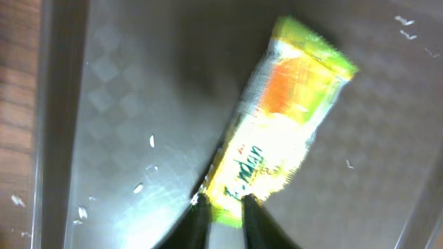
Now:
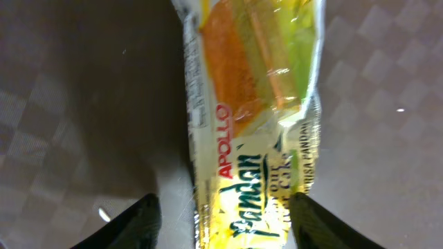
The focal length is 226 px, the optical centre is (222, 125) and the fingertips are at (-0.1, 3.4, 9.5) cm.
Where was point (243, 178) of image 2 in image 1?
[248, 160]
